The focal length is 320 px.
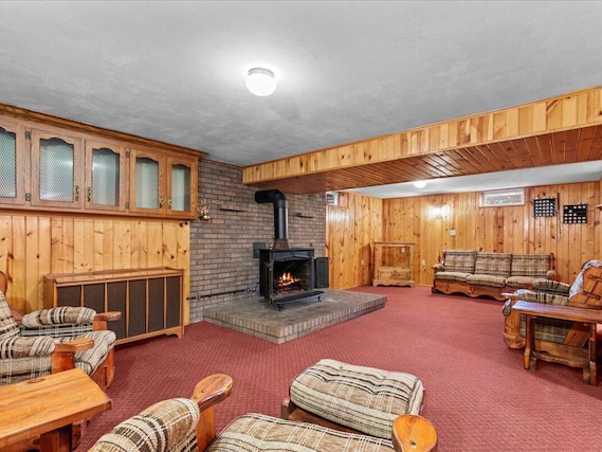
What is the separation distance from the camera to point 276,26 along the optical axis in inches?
64.9

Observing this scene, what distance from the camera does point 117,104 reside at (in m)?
2.67

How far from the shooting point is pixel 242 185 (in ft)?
16.2

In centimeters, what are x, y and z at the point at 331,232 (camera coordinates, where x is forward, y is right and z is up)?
(687, 67, -14)

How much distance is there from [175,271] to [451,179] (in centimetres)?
486

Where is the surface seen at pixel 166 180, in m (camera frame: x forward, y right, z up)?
(3.87, -1.59, 0.54)

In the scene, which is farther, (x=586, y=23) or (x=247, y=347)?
(x=247, y=347)

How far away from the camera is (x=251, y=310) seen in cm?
432

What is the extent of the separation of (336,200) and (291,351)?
422cm

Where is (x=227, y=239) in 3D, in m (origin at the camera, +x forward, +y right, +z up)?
(4.77, -1.07, -0.20)

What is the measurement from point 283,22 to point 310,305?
3.75 meters

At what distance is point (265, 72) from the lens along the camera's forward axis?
2054mm

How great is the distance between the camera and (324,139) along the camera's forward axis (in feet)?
11.4

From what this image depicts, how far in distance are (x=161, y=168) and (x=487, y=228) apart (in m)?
6.70

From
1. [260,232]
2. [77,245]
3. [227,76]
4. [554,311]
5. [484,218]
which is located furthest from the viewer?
[484,218]

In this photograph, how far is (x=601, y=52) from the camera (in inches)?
69.2

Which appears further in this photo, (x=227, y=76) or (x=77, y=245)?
(x=77, y=245)

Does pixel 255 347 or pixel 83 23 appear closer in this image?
pixel 83 23

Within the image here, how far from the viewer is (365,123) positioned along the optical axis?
298cm

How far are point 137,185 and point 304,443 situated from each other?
3307 millimetres

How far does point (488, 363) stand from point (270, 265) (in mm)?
2698

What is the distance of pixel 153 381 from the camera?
266 cm

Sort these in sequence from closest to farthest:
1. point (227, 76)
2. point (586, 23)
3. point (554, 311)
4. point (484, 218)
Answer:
point (586, 23)
point (227, 76)
point (554, 311)
point (484, 218)
